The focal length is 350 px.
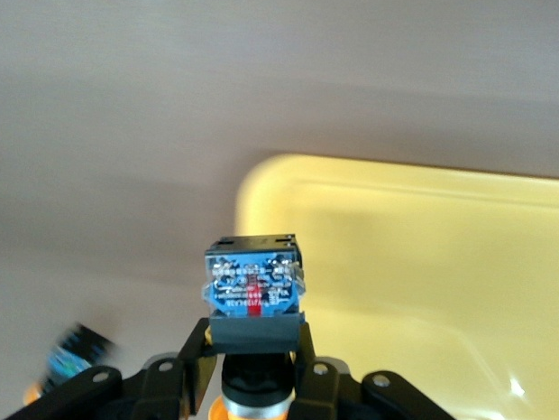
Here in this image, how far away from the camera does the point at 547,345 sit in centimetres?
27.1

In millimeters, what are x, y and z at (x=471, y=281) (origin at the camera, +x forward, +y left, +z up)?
(256, -141, -53)

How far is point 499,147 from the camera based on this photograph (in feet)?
0.729

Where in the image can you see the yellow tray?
[422, 266]

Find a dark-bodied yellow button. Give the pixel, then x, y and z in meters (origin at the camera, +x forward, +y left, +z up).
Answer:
(257,382), at (0.132, 0.008, -0.066)

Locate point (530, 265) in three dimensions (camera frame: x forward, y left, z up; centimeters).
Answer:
(24.8, -18.0, -4.0)

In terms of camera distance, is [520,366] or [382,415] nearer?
[382,415]

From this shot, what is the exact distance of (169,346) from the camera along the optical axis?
298 mm

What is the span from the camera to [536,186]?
0.706ft

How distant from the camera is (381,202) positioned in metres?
0.238

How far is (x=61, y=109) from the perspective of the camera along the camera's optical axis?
23.4 cm

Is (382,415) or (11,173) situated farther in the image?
(11,173)

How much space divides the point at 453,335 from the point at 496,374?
56mm

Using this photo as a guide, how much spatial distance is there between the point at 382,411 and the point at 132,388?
0.079 metres

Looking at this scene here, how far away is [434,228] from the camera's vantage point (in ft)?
0.795

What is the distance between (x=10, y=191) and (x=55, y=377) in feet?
0.507

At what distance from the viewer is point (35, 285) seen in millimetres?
286

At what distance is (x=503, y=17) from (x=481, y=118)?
0.056m

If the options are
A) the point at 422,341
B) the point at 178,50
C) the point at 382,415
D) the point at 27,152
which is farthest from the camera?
the point at 422,341
